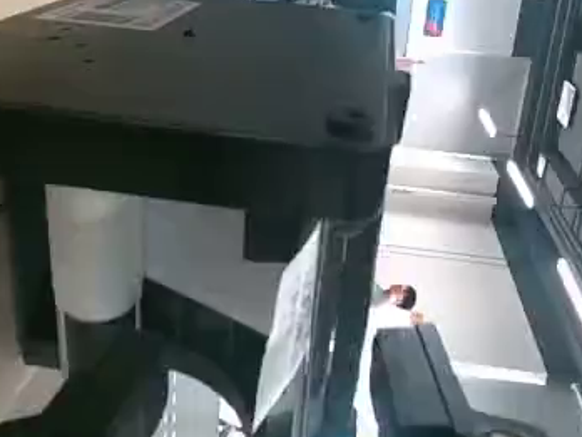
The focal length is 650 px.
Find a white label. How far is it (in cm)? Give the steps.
Pixel: (293, 317)
Edge pixels: (274, 404), (312, 232)
Span in the image = √((312 − 274)² + (404 − 232)²) = 176 px
Actual span ≈ 5.0 cm
Depth = focal length × actual span ÷ span in the image = 650 × 5.0 ÷ 176 = 18.5 cm
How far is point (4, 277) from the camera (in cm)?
27.4
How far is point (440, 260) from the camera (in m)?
6.714
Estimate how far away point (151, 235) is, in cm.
22.4
